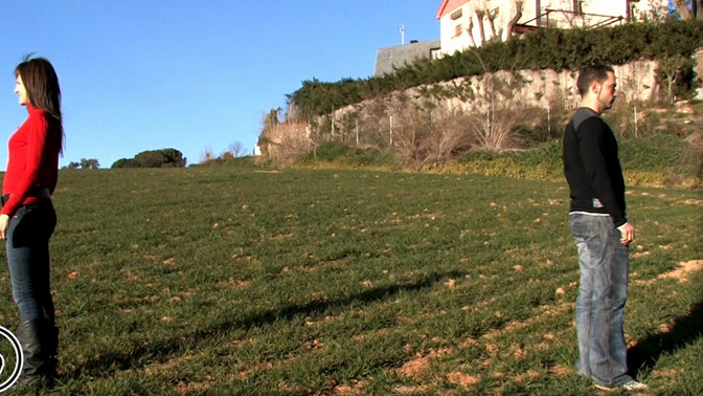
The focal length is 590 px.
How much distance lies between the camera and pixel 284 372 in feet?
12.9

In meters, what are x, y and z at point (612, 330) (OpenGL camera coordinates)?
(1.63, -0.83, -3.83)

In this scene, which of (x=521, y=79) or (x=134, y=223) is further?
(x=521, y=79)

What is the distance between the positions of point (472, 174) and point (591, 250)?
1726 cm

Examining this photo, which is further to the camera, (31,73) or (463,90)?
(463,90)

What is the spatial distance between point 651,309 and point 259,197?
10.3 meters

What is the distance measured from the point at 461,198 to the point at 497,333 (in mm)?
9568

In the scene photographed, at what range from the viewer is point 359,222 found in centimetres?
1115

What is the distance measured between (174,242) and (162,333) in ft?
14.8

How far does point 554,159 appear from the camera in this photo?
19.6 meters

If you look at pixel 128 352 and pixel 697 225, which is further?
pixel 697 225

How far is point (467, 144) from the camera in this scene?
73.8 ft

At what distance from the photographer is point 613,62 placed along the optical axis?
22014 mm

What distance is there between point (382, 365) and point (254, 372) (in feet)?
2.90

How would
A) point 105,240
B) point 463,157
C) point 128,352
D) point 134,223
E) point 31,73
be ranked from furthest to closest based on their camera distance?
point 463,157 > point 134,223 > point 105,240 > point 128,352 > point 31,73

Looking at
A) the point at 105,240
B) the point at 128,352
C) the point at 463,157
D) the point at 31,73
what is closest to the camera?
the point at 31,73

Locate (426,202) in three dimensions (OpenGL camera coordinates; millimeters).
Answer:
(1708, -104, -13678)

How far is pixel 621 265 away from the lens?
3.79 metres

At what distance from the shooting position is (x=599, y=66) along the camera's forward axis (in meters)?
3.93

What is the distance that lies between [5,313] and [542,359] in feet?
15.0

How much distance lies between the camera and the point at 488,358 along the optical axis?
433 cm

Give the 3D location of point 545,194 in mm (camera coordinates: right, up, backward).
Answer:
(4841, 98, -15071)

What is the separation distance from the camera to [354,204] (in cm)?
1340
